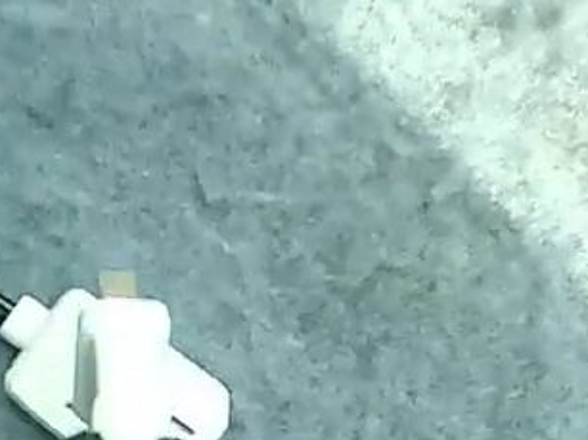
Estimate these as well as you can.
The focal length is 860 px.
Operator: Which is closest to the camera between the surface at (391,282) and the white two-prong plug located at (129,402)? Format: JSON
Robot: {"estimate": "white two-prong plug located at (129,402)"}
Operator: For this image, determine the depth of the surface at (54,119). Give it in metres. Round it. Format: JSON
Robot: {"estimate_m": 0.19}
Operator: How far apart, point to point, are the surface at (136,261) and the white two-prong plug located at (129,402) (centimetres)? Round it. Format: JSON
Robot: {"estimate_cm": 8}
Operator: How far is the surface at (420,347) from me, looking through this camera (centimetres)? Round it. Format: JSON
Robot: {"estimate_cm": 21}
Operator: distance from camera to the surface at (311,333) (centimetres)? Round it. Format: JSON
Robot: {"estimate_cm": 21}
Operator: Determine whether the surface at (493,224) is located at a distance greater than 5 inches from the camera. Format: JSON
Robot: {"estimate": true}
